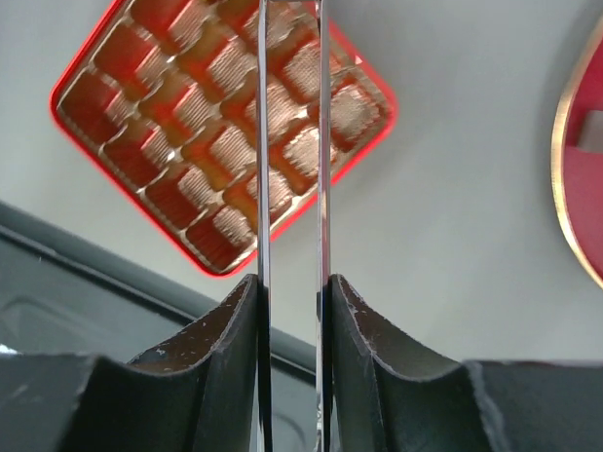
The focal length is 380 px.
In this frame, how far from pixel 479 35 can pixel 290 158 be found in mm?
161

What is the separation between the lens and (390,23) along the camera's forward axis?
0.274 m

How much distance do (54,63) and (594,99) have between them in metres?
0.420

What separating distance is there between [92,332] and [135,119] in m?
0.226

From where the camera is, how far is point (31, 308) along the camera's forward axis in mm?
389

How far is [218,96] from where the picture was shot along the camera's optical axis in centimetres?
29.6

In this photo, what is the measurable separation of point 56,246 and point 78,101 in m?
0.164

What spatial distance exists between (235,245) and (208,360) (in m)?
0.256

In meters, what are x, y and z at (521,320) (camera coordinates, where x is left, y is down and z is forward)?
(-0.185, 0.079, 0.315)

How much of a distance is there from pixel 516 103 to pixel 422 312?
7.08 inches

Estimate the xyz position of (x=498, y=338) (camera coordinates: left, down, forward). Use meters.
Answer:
(-0.169, 0.097, 0.323)

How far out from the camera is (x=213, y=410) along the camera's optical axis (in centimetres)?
6.1

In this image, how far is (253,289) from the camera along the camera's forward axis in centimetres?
12.2

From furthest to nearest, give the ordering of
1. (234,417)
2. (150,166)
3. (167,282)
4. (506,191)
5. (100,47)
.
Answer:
(167,282) → (150,166) → (506,191) → (100,47) → (234,417)

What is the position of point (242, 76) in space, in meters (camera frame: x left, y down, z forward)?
(0.045, -0.113, 0.290)

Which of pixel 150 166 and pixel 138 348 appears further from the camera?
pixel 138 348

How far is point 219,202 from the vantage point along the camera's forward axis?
316mm

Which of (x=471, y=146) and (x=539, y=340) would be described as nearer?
(x=471, y=146)

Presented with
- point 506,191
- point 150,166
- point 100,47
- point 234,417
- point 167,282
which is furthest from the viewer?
point 167,282

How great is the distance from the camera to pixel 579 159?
27.2cm

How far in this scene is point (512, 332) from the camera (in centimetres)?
31.9

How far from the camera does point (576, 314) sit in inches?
12.07
